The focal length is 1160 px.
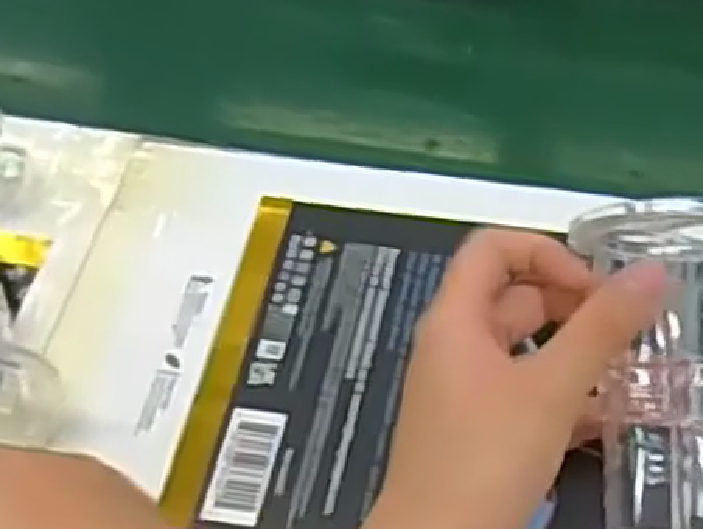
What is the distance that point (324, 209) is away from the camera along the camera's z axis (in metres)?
0.490

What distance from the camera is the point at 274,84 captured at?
2.605ft

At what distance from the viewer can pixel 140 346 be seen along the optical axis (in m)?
0.463

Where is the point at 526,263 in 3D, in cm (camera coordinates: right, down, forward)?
(6.0, 0.0, 39.7)

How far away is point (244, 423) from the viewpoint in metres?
0.445

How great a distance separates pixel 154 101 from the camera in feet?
2.682

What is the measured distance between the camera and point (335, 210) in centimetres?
48.9

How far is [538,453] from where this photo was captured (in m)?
0.348

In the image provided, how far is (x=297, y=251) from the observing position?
0.481 metres

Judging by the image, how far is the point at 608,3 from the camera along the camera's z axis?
581mm

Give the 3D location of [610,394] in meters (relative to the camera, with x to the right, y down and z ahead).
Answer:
(0.083, 0.042, 0.370)

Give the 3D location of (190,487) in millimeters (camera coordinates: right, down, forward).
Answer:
(-55, 78, 432)
